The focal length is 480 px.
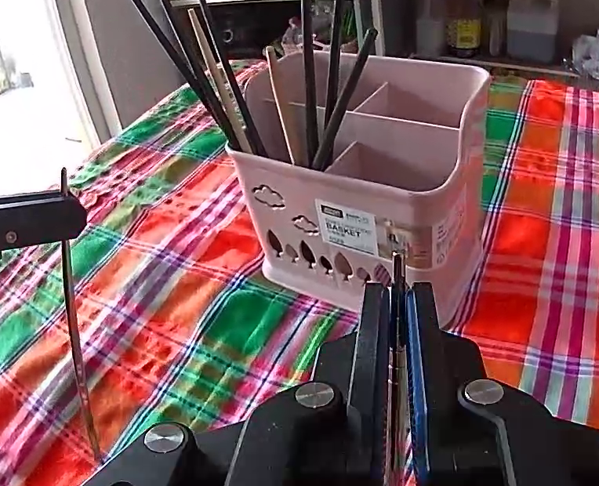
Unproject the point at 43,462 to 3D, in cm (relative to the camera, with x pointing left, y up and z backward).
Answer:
(17.6, -14.9, -26.5)

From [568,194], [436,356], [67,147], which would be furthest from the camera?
[67,147]

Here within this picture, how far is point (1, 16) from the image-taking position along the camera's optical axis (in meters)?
2.969

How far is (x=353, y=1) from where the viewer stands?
1.169m

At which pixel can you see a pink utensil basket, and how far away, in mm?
[372, 201], 250 mm

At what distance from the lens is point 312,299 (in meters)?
0.338

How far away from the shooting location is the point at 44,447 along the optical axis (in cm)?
27.4

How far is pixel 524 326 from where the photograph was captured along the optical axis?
276 millimetres

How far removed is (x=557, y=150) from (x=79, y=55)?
1396 millimetres

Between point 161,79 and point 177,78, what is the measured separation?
0.074 m

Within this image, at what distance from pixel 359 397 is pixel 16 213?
16.5 cm

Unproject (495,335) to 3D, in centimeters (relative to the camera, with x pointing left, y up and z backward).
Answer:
(-11.8, -6.0, -27.8)

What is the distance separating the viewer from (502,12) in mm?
1255

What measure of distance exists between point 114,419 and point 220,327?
100 millimetres

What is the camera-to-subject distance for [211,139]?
21.26 inches

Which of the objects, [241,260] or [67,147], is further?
[67,147]

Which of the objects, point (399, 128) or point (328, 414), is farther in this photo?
point (399, 128)

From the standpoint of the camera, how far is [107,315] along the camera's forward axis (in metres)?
0.353
